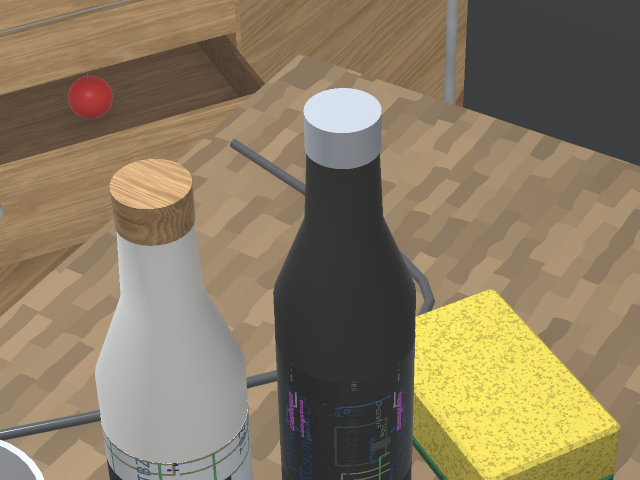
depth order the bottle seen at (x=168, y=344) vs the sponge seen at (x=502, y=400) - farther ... The sponge.
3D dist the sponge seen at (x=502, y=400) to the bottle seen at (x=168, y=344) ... 0.214m.
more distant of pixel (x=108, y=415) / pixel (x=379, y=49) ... Pixel (x=379, y=49).
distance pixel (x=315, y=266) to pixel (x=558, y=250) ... 0.296m.
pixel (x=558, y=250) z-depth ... 0.924m.
